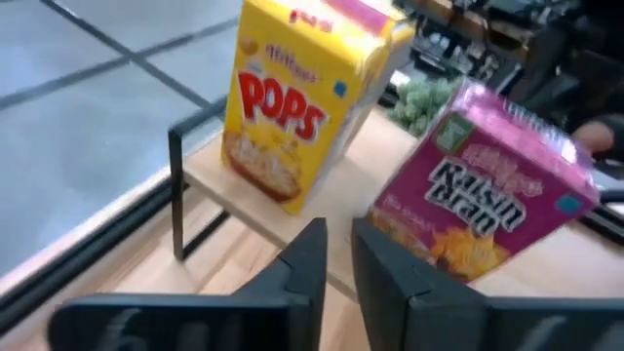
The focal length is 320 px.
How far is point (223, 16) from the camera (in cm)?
241.7
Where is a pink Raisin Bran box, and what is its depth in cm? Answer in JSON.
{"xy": [487, 195], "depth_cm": 15.3}
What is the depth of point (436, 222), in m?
0.177
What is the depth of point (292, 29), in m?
0.149
